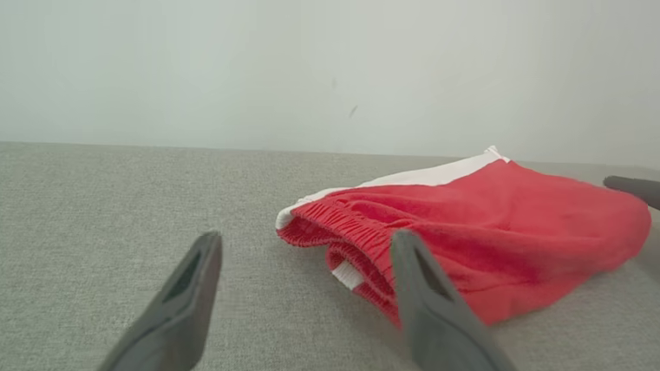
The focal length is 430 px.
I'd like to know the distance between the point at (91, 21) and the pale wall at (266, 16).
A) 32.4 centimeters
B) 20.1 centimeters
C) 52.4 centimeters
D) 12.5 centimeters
B

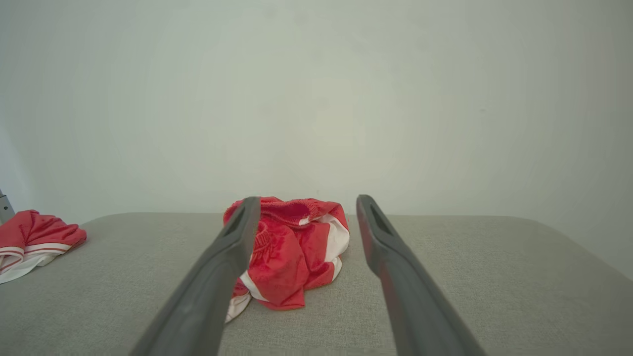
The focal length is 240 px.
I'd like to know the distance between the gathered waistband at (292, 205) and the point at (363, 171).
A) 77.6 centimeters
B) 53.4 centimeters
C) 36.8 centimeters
C

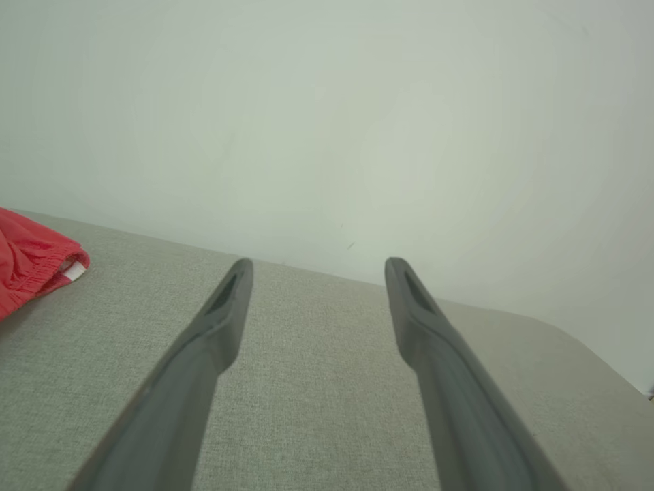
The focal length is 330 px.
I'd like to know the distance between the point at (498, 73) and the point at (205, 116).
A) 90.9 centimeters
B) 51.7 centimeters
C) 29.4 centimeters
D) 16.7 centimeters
B

